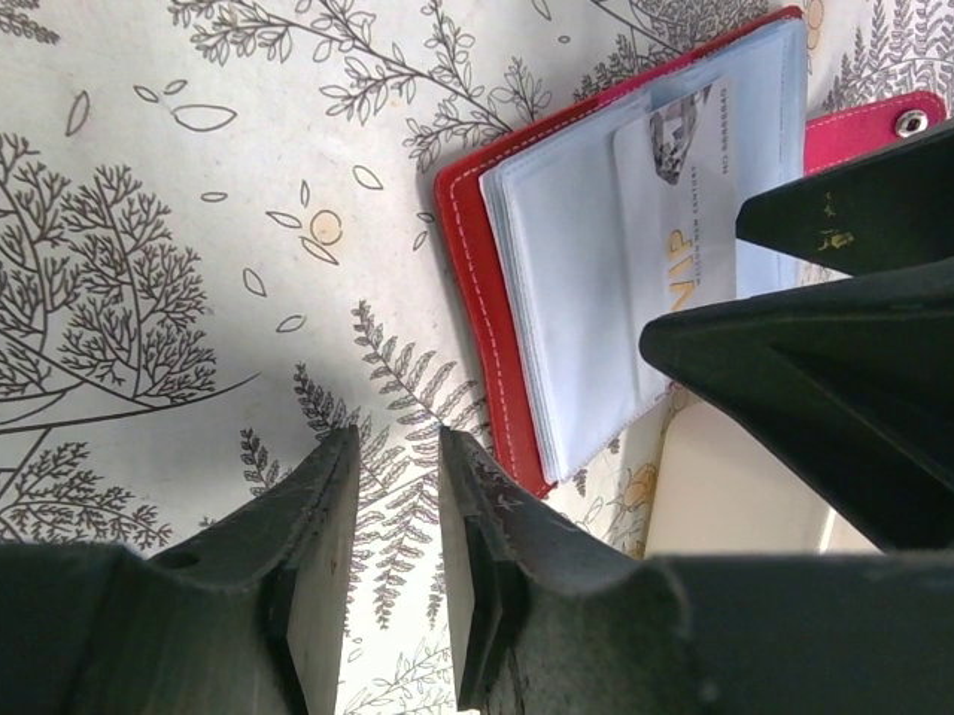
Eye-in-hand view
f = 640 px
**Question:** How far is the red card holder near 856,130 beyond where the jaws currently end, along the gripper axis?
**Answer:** 140 millimetres ahead.

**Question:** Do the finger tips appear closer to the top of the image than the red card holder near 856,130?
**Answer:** No.

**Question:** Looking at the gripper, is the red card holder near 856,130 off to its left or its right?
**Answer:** Right for the red card holder near 856,130.

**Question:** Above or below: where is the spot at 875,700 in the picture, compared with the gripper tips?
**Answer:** In the picture, the spot at 875,700 is below the gripper tips.

